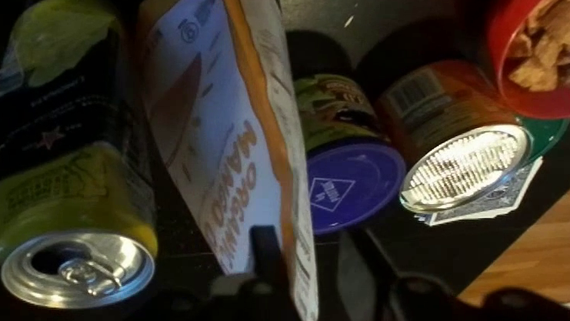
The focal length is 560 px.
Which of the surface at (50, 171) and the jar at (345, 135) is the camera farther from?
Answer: The jar at (345, 135)
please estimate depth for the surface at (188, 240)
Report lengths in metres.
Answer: 0.442 m
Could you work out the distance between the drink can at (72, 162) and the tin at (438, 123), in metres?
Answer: 0.227 m
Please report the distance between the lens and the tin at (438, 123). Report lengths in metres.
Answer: 0.349 m
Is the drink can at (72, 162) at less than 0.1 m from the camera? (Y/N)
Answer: N
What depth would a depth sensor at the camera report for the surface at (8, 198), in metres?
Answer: 0.192 m
